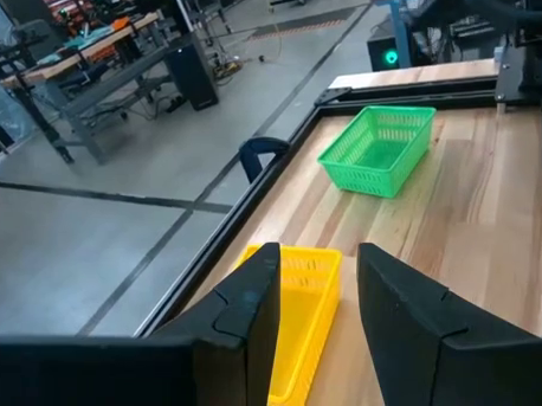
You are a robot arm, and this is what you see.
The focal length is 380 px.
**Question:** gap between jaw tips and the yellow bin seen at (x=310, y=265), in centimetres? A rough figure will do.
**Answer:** 30 centimetres

